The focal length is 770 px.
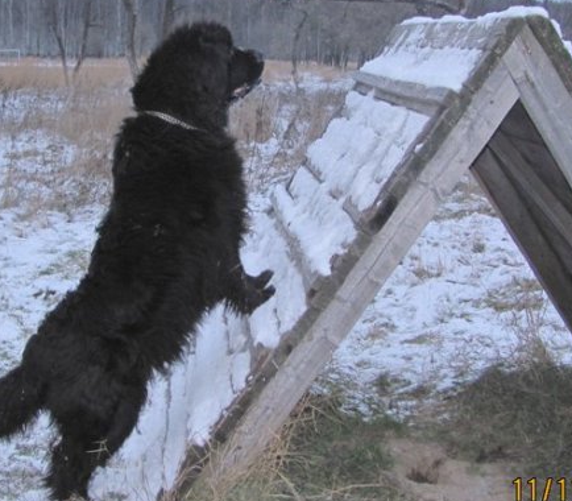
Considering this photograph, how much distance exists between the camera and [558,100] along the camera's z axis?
2.29 metres

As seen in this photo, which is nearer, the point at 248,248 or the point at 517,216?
the point at 517,216

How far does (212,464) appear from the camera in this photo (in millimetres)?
2605

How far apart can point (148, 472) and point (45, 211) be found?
5192 mm

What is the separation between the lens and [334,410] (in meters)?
3.44

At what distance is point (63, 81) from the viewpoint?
20.9 m

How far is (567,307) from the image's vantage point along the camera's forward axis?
3.65 metres

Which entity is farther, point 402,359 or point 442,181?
point 402,359

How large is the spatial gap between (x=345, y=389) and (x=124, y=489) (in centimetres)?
131

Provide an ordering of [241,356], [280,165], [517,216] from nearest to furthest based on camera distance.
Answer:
[241,356], [517,216], [280,165]

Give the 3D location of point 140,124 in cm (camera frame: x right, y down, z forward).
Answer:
(-56, -49, 299)

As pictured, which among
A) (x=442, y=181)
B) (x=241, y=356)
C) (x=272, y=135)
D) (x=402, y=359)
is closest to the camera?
(x=442, y=181)

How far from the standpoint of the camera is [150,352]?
9.10 ft

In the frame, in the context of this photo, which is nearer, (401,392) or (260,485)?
(260,485)

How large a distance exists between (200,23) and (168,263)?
1.18m

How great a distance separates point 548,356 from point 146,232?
2251 mm

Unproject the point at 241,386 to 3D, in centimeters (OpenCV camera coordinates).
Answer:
(-15, 46, 263)

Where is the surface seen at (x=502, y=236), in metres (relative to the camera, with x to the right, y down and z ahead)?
(1.85, -0.12, 6.60)

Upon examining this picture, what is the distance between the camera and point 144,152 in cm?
292

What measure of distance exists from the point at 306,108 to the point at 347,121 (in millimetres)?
9169

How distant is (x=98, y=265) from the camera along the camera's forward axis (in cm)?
280

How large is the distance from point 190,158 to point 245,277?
0.54 m

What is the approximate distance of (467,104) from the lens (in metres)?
2.33
